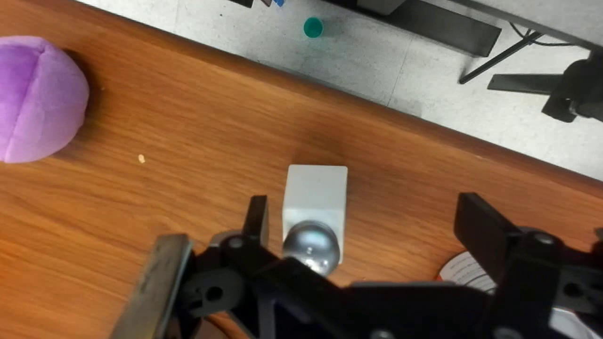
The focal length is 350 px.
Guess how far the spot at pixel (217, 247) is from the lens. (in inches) 4.7 in
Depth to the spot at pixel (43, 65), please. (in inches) 7.2 in
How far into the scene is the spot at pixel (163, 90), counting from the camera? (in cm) 21.5 cm
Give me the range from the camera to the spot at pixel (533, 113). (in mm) 937 mm
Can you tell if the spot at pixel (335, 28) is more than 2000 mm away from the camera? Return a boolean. False
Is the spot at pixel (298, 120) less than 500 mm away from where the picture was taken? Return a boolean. True
